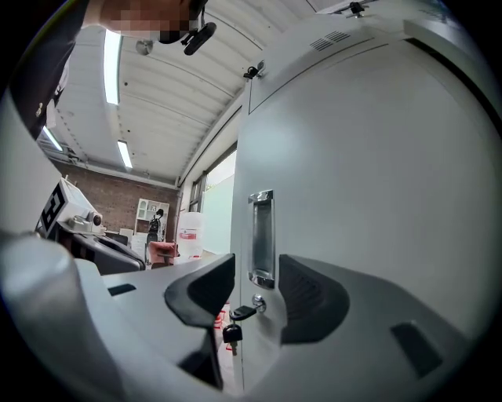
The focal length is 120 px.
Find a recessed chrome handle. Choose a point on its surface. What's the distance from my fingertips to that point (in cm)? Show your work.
Where the fingertips would meet: pixel (245, 254), depth: about 10.7 cm
Recessed chrome handle: pixel (261, 235), depth: about 13.0 cm
Forward = object depth - fingertip depth = 13.0 - 10.7 = 2.3 cm
Right of the fingertips: about 1.7 cm
Down from the fingertips: about -1.1 cm
Distance = sqrt(forward^2 + right^2 + down^2) = sqrt(2.3^2 + 1.7^2 + (-1.1)^2) = 3.1 cm
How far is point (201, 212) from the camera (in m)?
2.546
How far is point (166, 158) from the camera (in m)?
2.642
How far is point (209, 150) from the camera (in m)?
2.082
